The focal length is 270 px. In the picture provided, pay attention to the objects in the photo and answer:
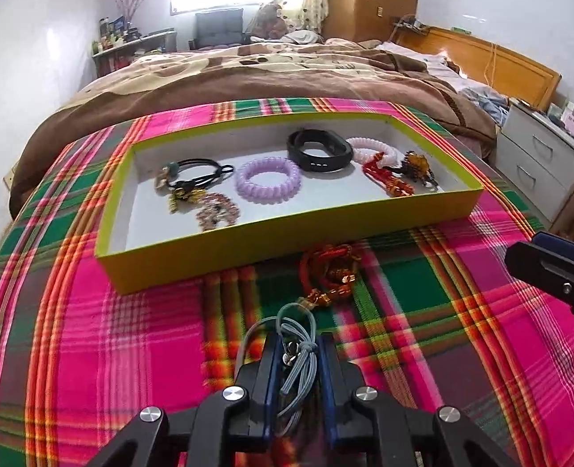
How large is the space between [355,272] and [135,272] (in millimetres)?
125

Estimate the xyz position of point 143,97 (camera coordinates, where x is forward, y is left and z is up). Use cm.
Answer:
(60.6, 39.1, 38.1)

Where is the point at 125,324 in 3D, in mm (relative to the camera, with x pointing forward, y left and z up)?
(127, 91, -47)

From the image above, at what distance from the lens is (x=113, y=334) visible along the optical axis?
0.122 meters

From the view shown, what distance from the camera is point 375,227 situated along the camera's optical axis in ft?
0.561

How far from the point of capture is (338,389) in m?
0.075

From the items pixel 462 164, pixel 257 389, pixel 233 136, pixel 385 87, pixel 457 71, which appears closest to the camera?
pixel 257 389

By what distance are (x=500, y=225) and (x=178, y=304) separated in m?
0.274

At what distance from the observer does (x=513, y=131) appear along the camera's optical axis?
2.352 ft

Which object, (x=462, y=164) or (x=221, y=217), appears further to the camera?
(x=462, y=164)

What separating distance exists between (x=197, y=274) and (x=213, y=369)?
55 mm

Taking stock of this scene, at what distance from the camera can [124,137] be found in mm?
313

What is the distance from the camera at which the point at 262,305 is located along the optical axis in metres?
0.140

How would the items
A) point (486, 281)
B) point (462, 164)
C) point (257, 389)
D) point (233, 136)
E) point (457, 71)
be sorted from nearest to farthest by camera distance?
point (257, 389) < point (486, 281) < point (233, 136) < point (462, 164) < point (457, 71)

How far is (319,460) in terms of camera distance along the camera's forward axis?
8.4cm

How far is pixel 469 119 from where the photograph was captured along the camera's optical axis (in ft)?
2.544

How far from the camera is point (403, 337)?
0.127 m

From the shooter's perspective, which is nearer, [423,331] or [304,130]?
[423,331]

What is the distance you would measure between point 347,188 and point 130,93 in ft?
2.578

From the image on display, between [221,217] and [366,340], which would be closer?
[366,340]

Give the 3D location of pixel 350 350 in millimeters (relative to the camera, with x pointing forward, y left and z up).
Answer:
(122, -31, -57)

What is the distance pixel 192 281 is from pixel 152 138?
15.6cm

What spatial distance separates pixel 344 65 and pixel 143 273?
1161 mm
